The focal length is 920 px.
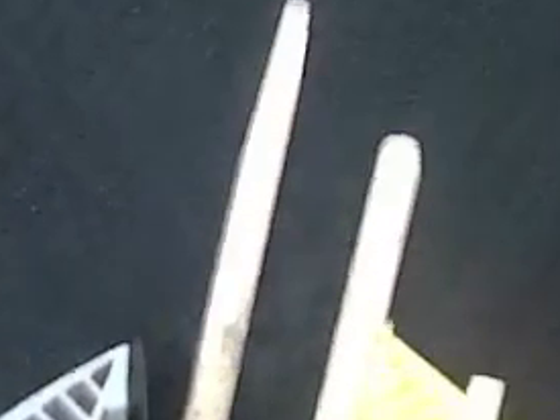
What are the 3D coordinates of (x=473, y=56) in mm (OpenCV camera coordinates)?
(28, -22, 139)

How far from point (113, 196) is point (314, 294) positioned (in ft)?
0.11

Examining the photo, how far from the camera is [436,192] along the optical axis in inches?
5.48

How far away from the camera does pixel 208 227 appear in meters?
0.14

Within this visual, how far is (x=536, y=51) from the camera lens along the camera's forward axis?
139 mm

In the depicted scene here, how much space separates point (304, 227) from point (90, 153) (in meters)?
0.03

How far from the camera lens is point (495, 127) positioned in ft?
0.46

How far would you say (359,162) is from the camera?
0.457 ft

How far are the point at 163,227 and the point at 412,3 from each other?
49 millimetres

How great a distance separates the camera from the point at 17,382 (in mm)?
140

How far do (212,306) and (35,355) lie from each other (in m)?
0.03

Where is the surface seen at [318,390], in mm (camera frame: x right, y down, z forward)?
(6, 27, 140)

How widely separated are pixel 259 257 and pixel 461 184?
31 mm

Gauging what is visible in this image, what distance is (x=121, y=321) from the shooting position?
13.9cm

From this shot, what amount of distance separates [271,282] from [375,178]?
0.02m

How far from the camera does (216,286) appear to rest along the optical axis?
13.9cm

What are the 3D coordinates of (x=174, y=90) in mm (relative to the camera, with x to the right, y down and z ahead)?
(-16, -18, 139)

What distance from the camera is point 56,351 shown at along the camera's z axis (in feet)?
0.46
